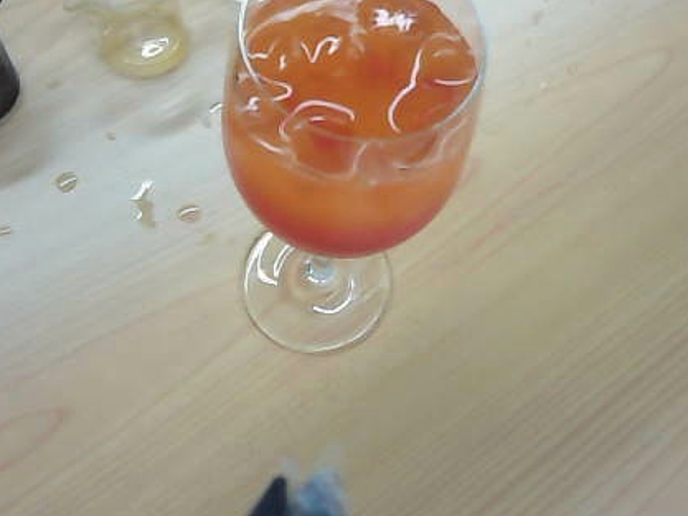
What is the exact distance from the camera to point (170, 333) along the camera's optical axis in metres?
0.357

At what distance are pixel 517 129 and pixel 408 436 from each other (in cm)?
18.1

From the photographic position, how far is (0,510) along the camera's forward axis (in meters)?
0.325

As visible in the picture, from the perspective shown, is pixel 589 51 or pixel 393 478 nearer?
pixel 393 478

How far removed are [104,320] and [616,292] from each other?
0.254 metres

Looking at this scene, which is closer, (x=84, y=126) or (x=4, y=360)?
(x=4, y=360)

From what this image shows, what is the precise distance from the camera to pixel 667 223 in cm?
40.3

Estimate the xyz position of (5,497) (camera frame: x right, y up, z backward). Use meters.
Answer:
(-0.141, -0.100, -0.327)

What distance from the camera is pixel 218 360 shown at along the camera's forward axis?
0.354 m

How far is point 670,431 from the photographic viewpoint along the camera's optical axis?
362 millimetres

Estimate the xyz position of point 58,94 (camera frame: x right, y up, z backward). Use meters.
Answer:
(-0.150, 0.086, -0.396)

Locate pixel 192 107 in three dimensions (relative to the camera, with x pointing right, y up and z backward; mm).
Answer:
(-82, 81, -401)

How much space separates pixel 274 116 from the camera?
18.5 cm

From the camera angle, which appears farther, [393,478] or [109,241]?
[109,241]

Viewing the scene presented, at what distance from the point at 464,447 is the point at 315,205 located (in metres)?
0.192

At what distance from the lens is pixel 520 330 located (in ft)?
1.225

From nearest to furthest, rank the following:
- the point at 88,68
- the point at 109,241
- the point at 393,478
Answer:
1. the point at 393,478
2. the point at 109,241
3. the point at 88,68

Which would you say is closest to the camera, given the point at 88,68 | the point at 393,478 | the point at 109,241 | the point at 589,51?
the point at 393,478

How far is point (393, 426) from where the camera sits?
1.151 feet

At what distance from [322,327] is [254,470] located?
7.1cm

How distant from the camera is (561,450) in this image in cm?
35.4

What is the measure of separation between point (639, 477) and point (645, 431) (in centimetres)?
2.2

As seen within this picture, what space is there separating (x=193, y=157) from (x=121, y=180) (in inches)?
1.49
